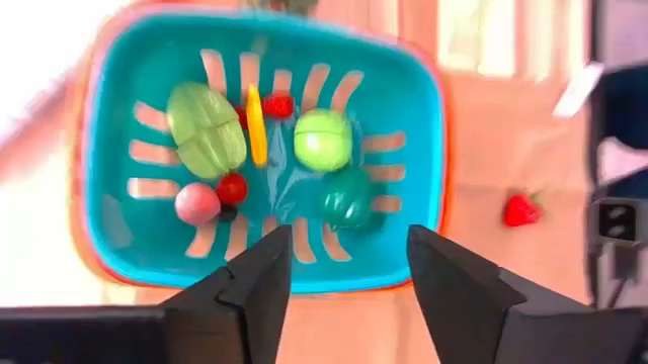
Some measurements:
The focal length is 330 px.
The spot at pixel <493, 189> is how far from the camera? No need to be exact. Answer in a sentence. It's about 33 cm away.
How far away from the viewer does the teal basket near <111, 152> sit? No need to be exact. Tell me briefly. 20 cm from the camera.
Out of the spot at pixel <375, 163> and the spot at pixel <225, 180>, which one is the farther away? Answer in a sentence. The farther one is the spot at pixel <375, 163>.
I wonder if the spot at pixel <152, 146> is further away from the camera than the spot at pixel <274, 32>. yes
How much distance separates the camera from the spot at pixel <299, 340>? No need to be exact. Answer in a sentence. The spot at pixel <299, 340> sits about 29 cm away.
How far are the teal basket near <111, 152> and the spot at pixel <274, 32> from each other? No need to be exact. Tell me briefly. Roughly 12 cm in a straight line.
Estimate the true distance between the spot at pixel <375, 163> and the spot at pixel <493, 189>. No need to be exact. Answer in a sentence. It's about 13 cm.
